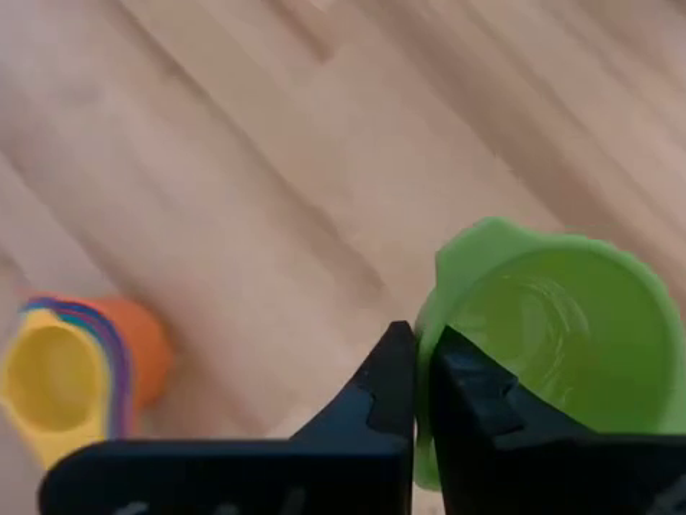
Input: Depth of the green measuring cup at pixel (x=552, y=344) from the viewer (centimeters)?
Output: approx. 12.7 cm
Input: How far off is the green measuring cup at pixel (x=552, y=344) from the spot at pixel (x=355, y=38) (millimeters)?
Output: approx. 258 mm
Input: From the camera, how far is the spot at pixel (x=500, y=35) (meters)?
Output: approx. 0.298 m
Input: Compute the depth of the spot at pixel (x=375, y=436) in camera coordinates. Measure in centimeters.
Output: approx. 5.8 cm
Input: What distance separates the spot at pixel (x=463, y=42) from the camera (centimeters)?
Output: approx. 30.2 cm
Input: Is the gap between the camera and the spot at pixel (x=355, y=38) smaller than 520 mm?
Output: yes
